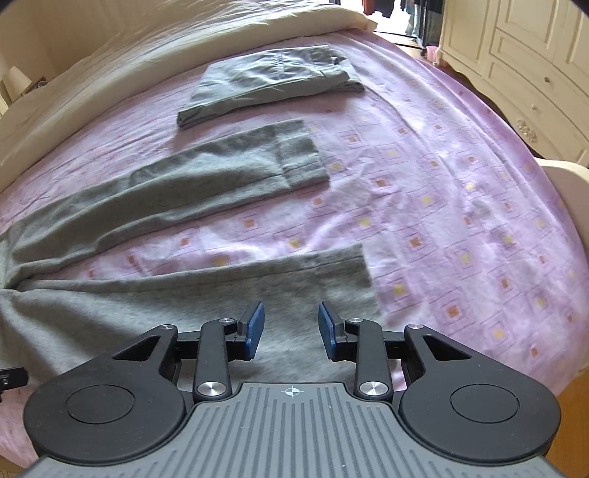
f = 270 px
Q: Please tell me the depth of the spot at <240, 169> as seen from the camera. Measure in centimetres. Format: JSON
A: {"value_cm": 33.3}
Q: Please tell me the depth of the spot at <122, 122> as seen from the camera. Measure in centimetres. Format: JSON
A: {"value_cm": 50.6}
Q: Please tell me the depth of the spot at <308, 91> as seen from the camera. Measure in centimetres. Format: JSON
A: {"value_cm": 40.6}
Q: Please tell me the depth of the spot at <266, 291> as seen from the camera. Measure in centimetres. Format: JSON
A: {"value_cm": 25.5}
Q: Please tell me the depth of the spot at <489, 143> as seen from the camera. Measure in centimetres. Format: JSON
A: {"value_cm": 32.8}
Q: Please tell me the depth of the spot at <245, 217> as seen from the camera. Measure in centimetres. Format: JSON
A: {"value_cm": 31.2}
